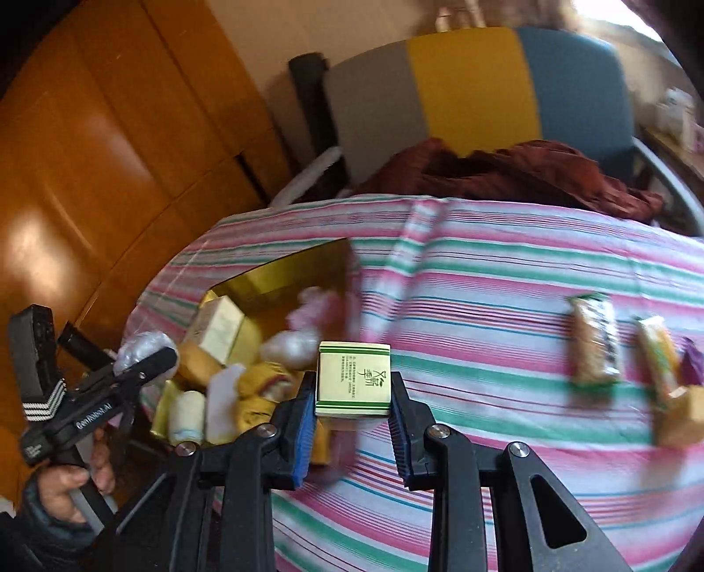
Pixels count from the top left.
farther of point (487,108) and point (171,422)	Point (487,108)
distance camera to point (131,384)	14.6cm
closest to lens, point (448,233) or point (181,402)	Point (181,402)
